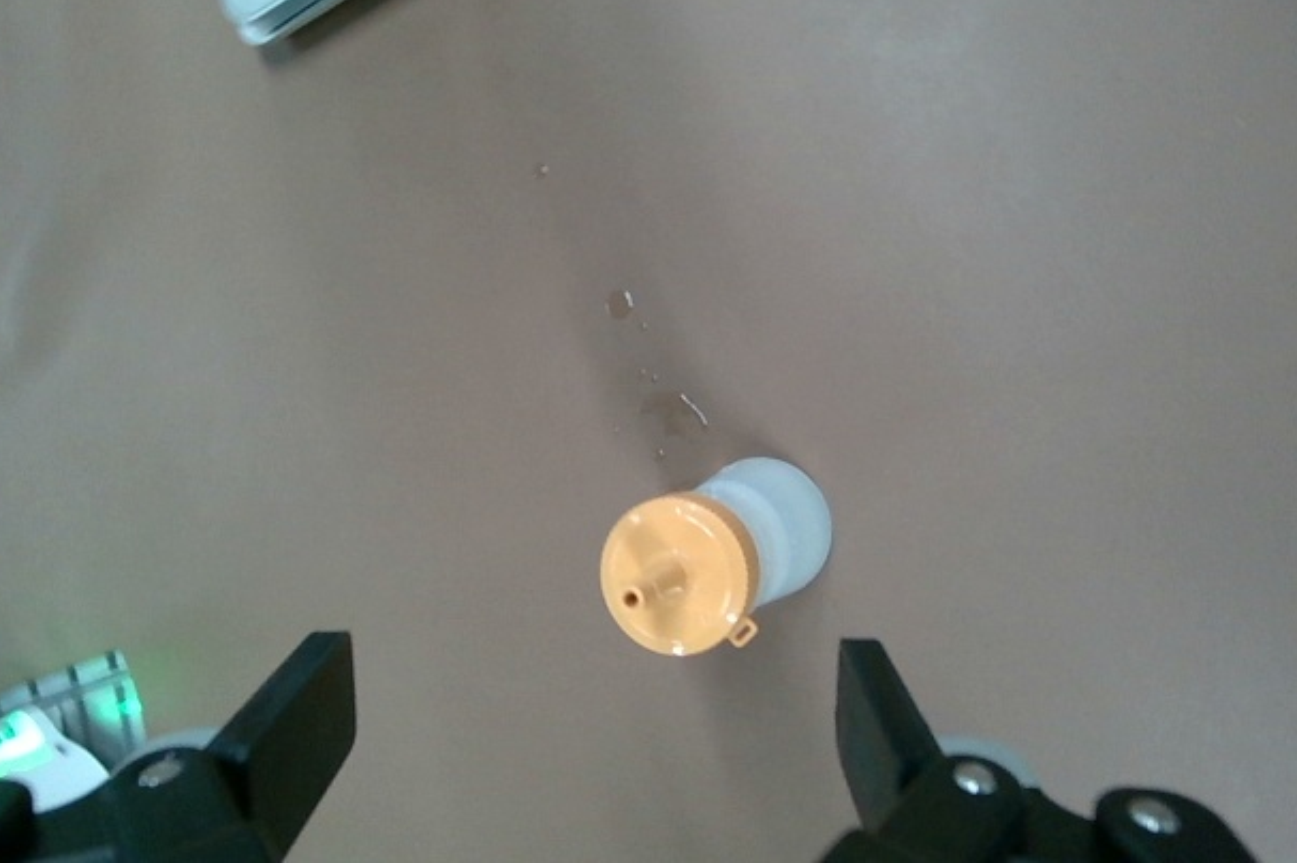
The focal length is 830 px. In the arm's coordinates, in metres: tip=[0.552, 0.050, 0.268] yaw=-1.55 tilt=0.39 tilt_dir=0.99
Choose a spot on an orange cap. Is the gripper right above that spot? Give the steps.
Orange cap: pixel (682, 565)
Going straight down, the gripper lands at: (735, 567)
Gap right in the picture ≈ -0.018 m
Gap up in the picture ≈ 0.000 m
Picture right, in the arm's axes = (cos(yaw), sin(yaw)) = (cos(-1.55), sin(-1.55)) = (0.021, -1.000)
Picture up, in the arm's axes = (-sin(yaw), cos(yaw)) = (1.000, 0.021)
Move = gap right × picture right + gap up × picture up = -0.018 × (0.021, -1.000) + 0.000 × (1.000, 0.021) = (0.000, 0.018) m
New position = tip + move = (0.552, 0.050) + (0.000, 0.018) = (0.552, 0.068) m
Distance to move = √(0.000² + 0.018²) = 0.018 m
Lined up (within 0.02 m)? 0.018 < 0.02, so yes
